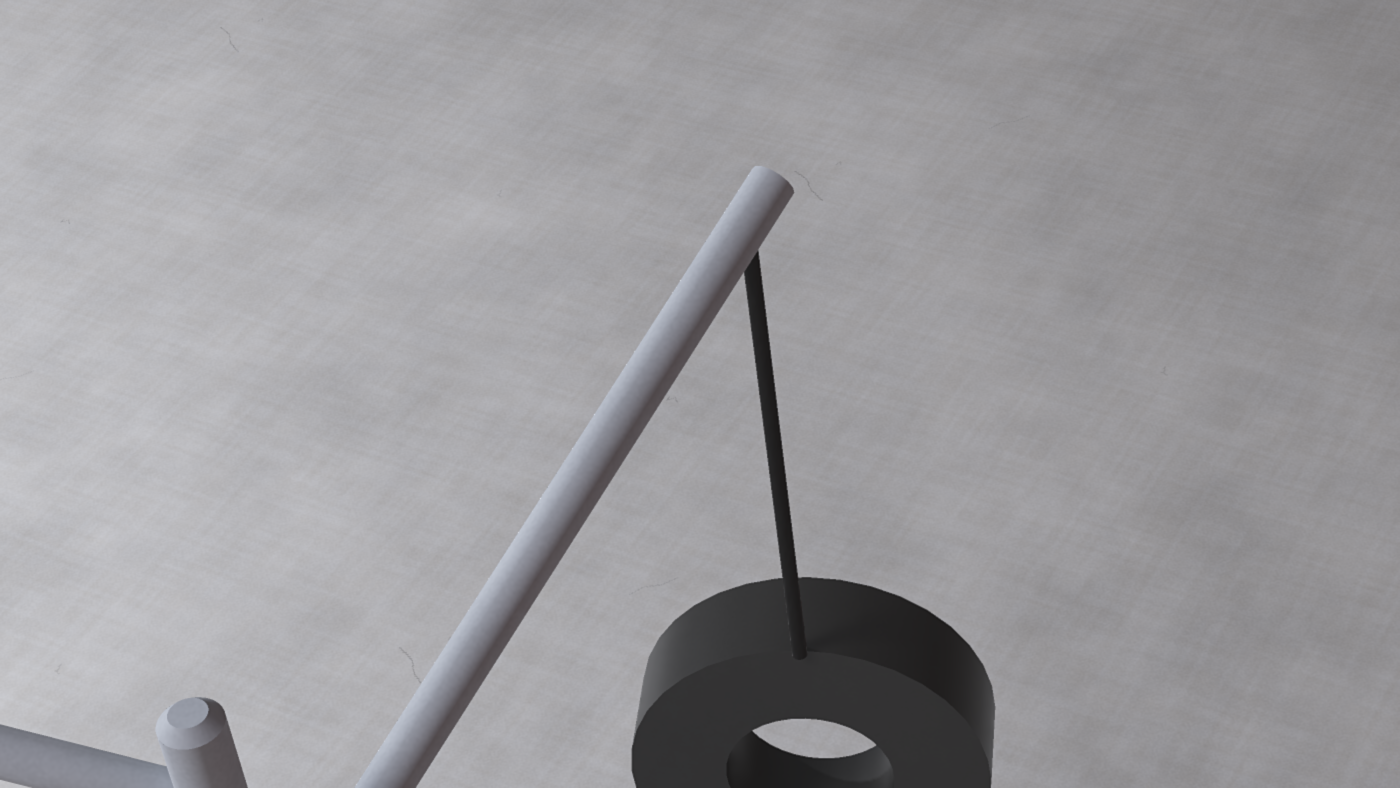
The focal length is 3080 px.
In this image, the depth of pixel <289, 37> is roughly 1164 mm.
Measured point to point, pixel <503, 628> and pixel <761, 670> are 104 mm apart.
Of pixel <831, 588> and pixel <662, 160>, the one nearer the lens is pixel <831, 588>.
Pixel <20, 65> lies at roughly 1169 mm from the camera.
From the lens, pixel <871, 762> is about 601 mm away.
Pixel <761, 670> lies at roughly 565 mm from the camera.
